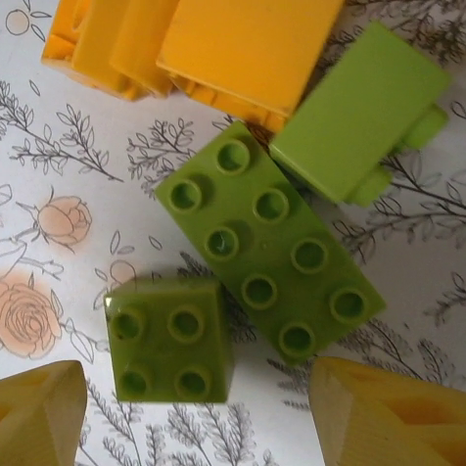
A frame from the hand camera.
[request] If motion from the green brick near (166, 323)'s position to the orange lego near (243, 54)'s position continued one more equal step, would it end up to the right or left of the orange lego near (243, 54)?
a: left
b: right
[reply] b
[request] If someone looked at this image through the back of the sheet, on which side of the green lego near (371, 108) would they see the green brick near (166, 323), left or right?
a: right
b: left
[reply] a
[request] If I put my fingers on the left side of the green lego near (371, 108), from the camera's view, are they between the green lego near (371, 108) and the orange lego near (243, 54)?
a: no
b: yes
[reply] b
